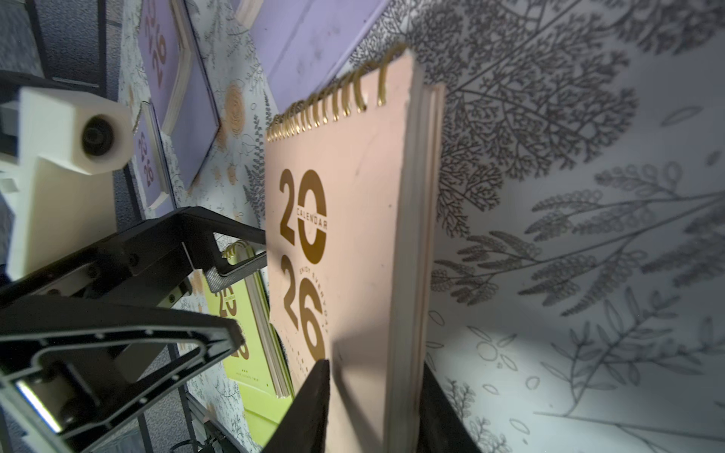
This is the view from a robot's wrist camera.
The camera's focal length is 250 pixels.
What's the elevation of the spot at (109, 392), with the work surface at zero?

10.8 centimeters

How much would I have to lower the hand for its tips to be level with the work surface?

4.2 centimeters

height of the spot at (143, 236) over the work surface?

8.0 centimeters

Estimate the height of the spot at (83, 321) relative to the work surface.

11.0 centimeters

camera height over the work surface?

10.3 centimeters

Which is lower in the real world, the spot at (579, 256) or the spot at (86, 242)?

the spot at (579, 256)

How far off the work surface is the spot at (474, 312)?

0.0 centimeters

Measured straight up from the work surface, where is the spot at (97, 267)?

10.3 centimeters

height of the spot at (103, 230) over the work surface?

9.7 centimeters

